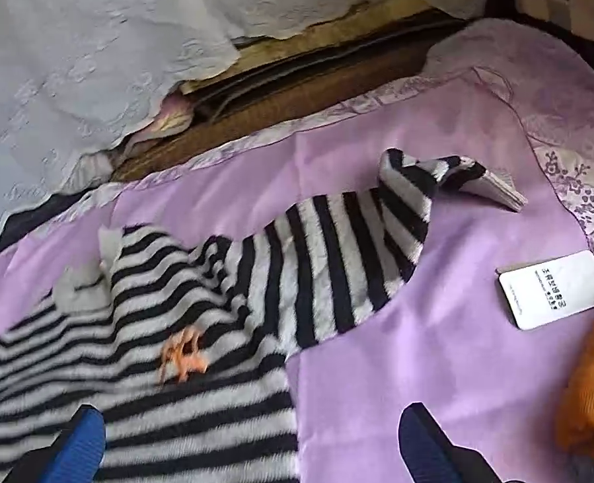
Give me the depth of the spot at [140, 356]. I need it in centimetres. 31.9 cm
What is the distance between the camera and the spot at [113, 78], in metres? 0.557 m
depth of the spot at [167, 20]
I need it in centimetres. 50.1 cm
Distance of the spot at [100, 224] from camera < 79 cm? yes
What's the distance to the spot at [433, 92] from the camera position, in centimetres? 42.6 cm
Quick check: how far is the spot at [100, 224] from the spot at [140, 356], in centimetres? 27.9 cm
